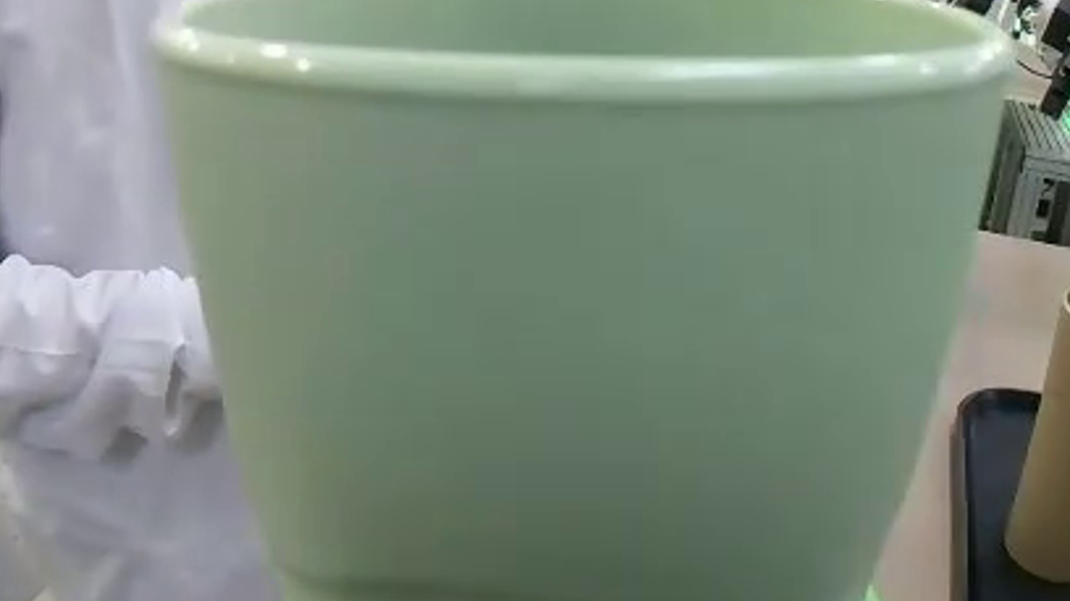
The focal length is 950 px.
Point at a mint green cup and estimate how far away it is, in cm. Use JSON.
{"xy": [586, 255], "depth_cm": 5.7}
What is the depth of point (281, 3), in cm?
9.0
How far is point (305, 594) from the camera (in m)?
0.082
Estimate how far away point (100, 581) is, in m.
0.568
